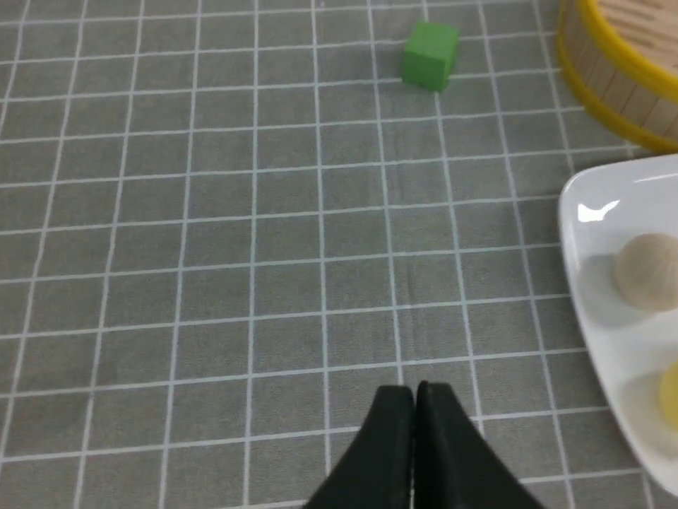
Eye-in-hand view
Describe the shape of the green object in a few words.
A small cube-like block
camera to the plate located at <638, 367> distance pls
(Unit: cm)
40.5 cm
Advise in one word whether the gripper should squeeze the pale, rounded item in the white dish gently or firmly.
Gently
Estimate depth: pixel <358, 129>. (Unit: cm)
51.6 cm
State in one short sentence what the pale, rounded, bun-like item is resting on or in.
The pale, rounded item is in the white dish.
